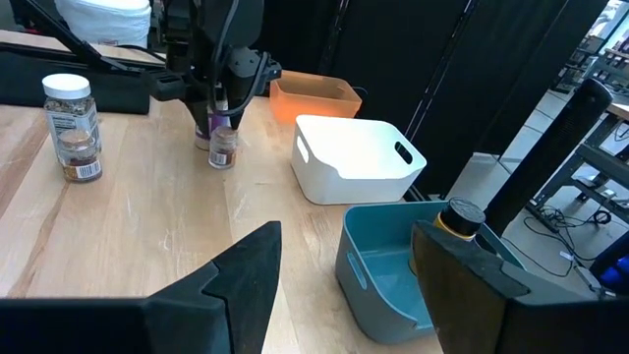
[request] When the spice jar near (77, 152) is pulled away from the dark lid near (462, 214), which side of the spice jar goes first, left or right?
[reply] left
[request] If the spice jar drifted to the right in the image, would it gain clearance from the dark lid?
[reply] no
